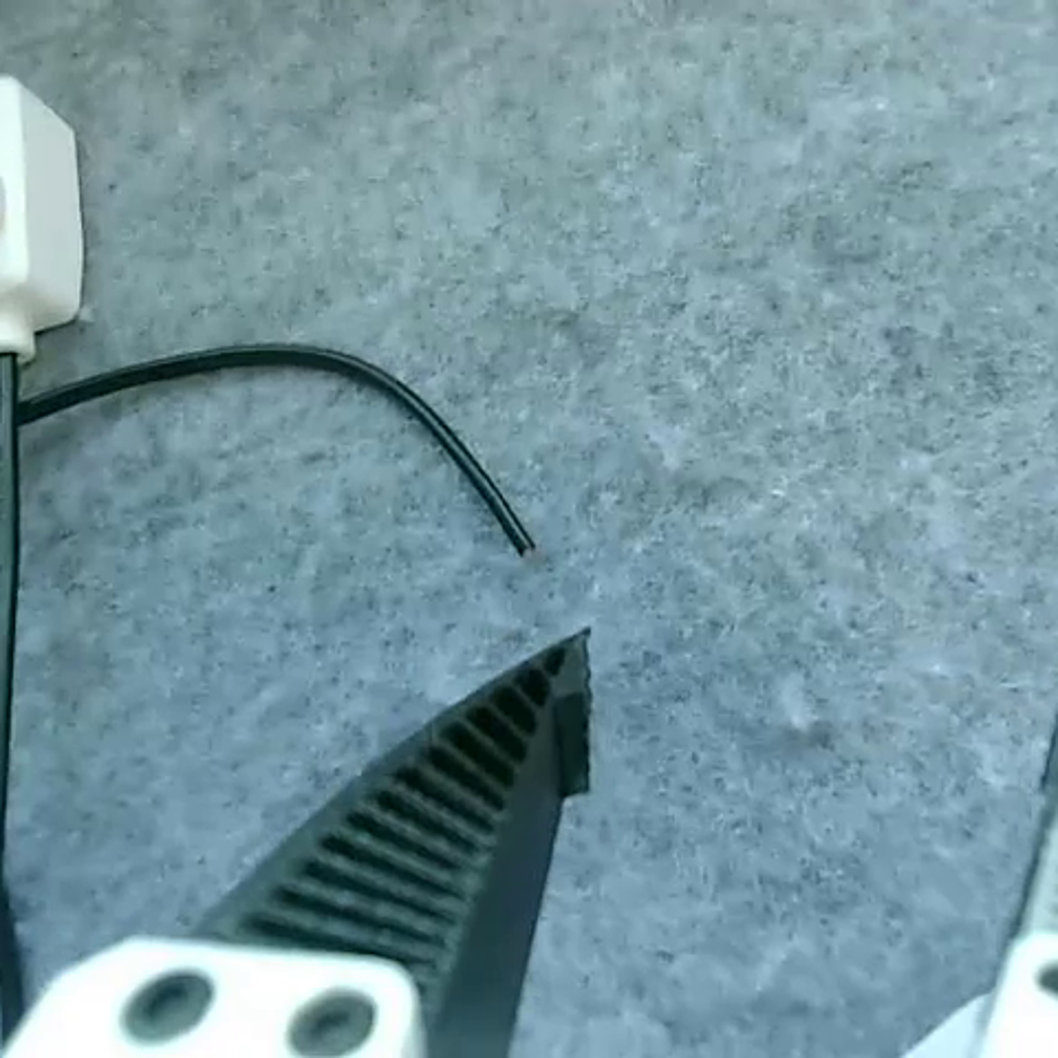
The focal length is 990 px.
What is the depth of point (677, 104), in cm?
19.6
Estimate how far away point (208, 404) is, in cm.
19.8
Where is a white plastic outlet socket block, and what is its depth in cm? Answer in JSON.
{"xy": [9, 186], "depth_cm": 20.1}
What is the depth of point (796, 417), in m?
0.183
